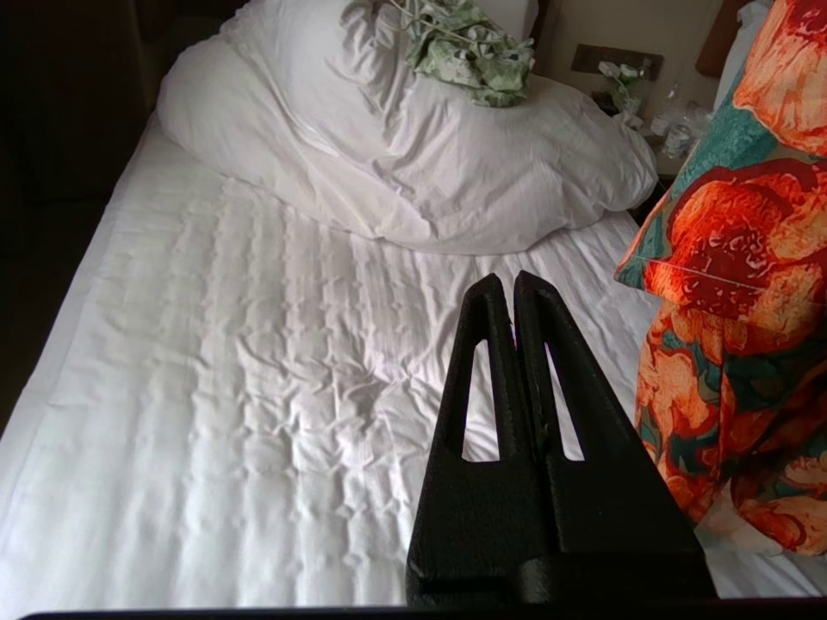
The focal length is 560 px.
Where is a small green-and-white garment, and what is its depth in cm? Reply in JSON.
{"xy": [464, 52], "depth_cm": 101.6}
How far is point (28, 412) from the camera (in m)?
0.728
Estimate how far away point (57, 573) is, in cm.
58.4
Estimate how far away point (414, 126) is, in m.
1.055
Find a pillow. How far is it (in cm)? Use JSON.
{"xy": [296, 104], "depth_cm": 109.3}
